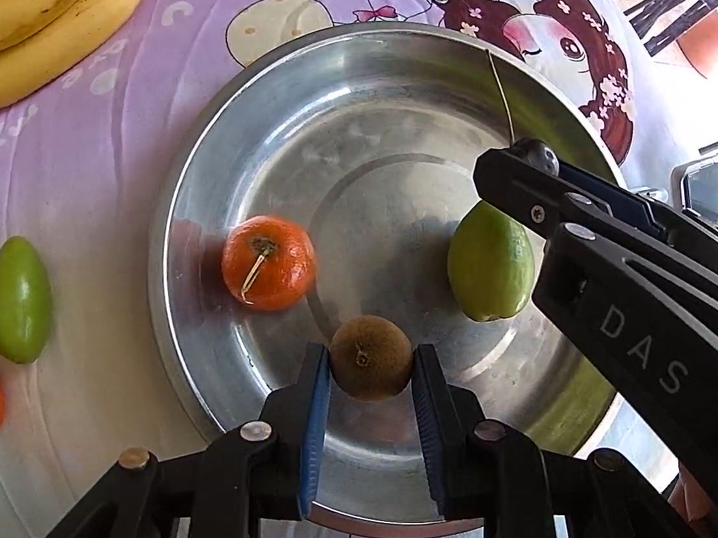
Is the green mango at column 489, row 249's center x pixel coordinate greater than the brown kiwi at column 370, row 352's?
yes
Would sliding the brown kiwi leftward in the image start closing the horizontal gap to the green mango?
no
